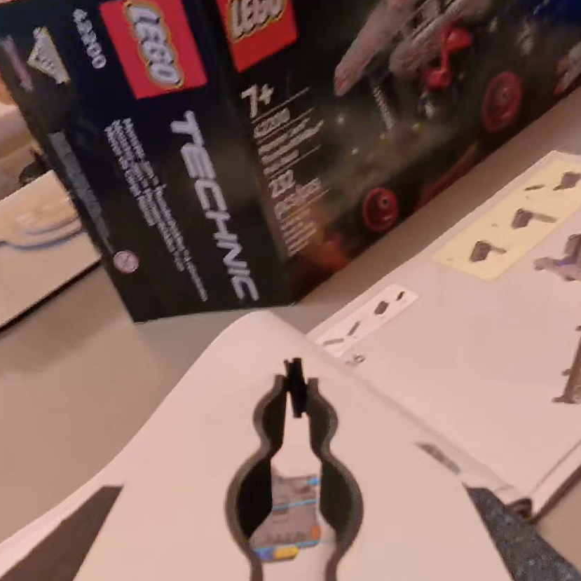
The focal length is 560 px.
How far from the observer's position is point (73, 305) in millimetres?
340

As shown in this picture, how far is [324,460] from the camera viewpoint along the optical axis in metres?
0.10

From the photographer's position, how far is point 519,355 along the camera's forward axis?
0.725 feet

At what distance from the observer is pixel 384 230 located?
1.031 ft

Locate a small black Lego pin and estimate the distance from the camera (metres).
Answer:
[293, 372], 0.137 metres

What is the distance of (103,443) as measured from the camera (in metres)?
0.24

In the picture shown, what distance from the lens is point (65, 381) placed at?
0.930ft

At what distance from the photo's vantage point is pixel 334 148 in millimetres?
273

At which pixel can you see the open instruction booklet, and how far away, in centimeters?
(568, 315), 23.3 centimeters

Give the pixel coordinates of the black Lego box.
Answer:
(350, 75)

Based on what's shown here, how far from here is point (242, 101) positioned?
23.8 centimetres
